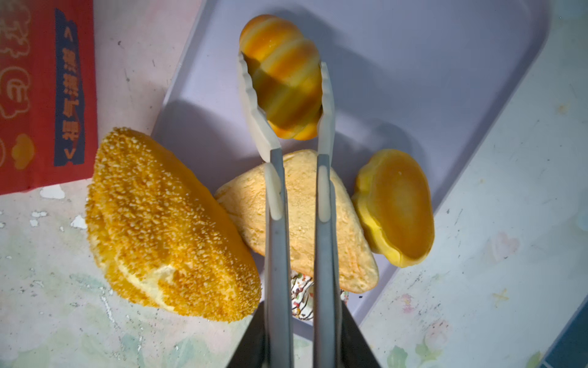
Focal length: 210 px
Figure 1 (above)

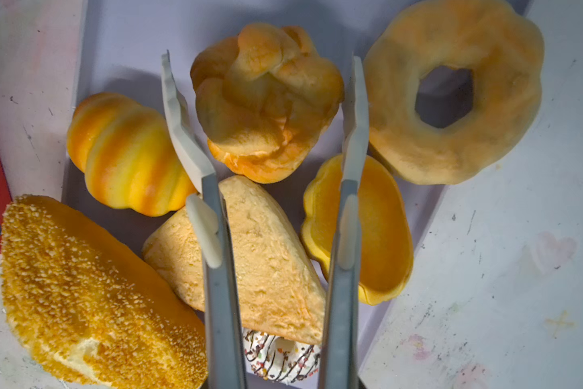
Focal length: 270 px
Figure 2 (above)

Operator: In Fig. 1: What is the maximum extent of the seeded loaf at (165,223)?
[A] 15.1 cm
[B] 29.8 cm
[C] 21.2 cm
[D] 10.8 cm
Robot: A
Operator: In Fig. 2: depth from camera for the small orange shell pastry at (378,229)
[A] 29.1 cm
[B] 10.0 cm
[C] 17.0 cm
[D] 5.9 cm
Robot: C
